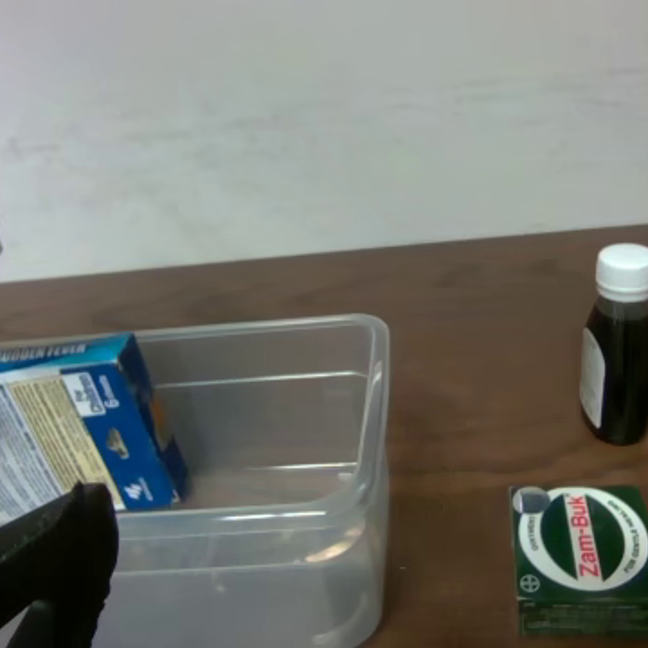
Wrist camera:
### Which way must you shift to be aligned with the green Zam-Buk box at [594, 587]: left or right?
right

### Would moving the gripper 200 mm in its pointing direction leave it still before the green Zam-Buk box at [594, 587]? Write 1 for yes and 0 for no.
0

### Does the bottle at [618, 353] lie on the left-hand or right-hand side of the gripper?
right

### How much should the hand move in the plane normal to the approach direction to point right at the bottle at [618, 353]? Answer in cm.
right by 11 cm, down by 7 cm

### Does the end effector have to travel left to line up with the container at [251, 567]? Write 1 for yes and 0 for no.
1

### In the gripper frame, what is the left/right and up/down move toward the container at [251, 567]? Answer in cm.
left by 5 cm, down by 9 cm

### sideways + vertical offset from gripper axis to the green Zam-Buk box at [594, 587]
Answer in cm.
right by 8 cm, down by 13 cm

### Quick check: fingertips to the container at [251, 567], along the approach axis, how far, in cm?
approx. 8 cm

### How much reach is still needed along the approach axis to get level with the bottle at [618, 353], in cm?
approx. 20 cm

